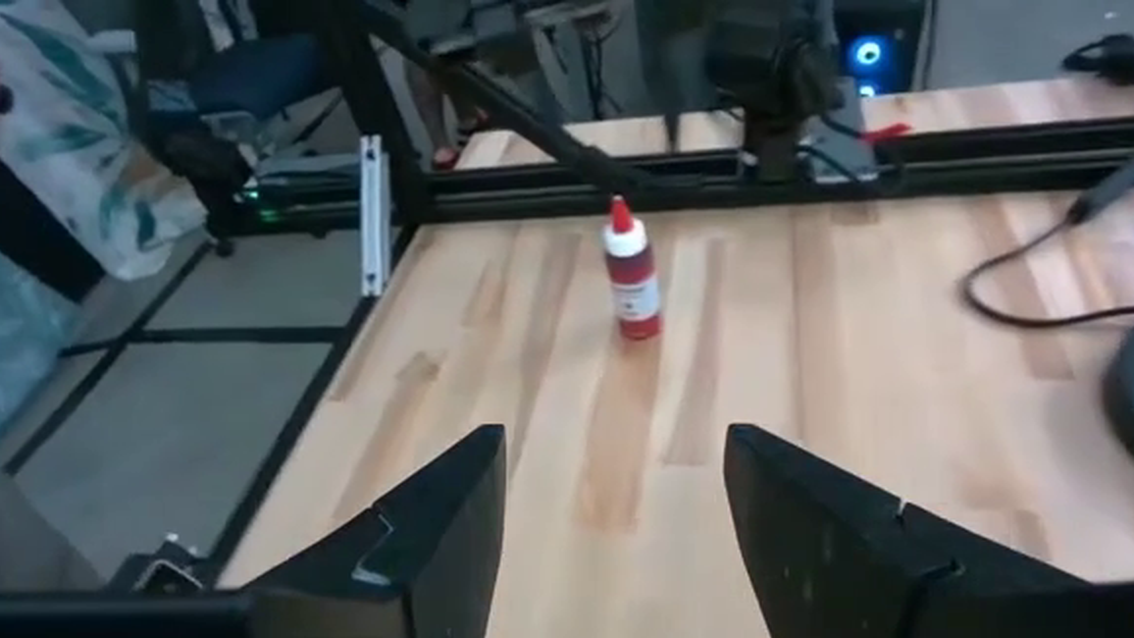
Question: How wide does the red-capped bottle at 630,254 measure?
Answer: Somewhere near 34 millimeters.

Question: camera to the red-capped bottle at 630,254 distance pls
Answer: Depth: 447 millimeters.

